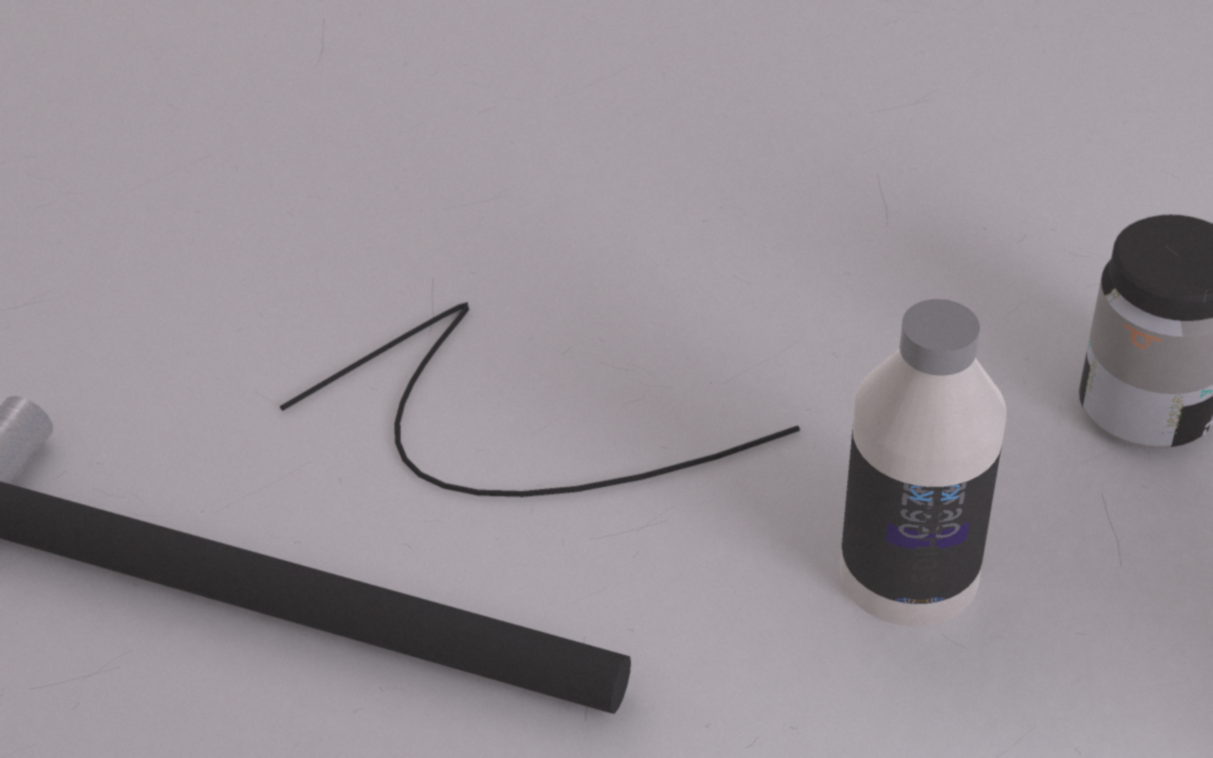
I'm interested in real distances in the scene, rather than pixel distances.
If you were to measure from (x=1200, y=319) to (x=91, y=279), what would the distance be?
0.547m

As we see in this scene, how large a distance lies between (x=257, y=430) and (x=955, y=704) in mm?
351

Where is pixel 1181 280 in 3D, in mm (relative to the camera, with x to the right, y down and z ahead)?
(250, -43, 879)

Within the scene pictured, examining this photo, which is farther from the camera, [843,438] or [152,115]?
[152,115]

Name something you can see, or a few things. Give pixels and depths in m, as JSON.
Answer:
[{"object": "bottle", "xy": [922, 472], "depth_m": 0.801}]

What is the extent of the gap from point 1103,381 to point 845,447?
0.121 m

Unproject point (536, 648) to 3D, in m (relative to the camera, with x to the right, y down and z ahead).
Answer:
(-0.029, 0.111, 0.830)

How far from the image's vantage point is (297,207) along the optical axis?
1.079 m

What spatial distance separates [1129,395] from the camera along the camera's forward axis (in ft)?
3.004

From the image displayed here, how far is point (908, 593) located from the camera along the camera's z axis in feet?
2.797

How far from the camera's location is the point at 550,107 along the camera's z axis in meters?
1.138

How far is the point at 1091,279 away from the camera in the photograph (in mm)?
1025

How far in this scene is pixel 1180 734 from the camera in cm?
82.4

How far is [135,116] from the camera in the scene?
1.141m

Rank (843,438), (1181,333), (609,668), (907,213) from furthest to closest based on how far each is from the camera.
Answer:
(907,213), (843,438), (1181,333), (609,668)

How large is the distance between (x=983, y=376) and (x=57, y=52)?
2.091ft

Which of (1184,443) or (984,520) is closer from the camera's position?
(984,520)

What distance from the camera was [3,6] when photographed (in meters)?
1.223
